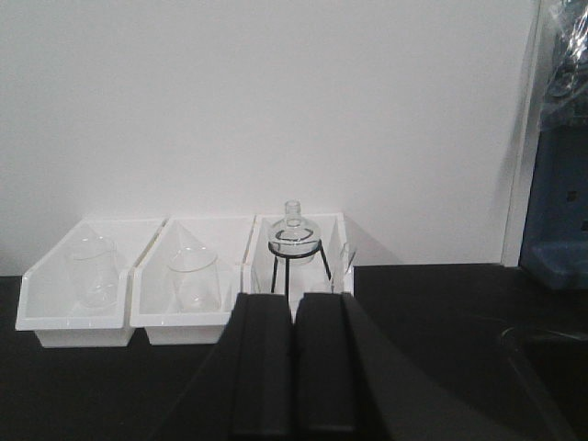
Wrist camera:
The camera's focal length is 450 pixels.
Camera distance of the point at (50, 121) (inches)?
29.9in
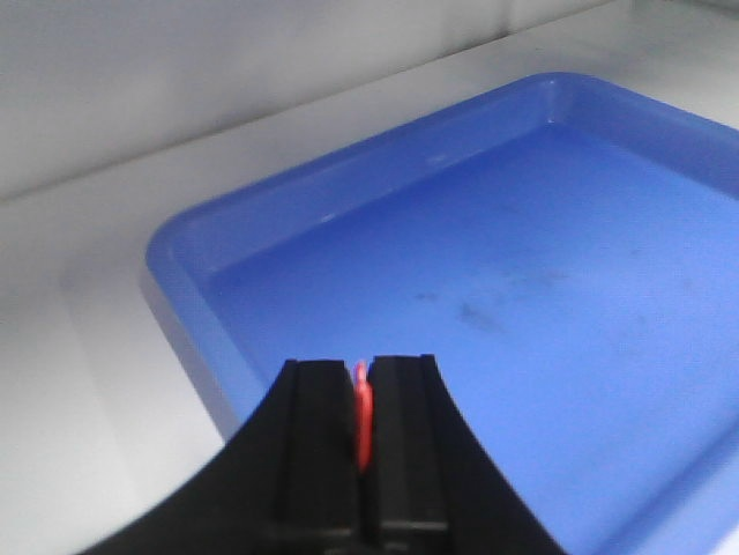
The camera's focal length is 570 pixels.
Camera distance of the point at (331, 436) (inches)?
3.6in
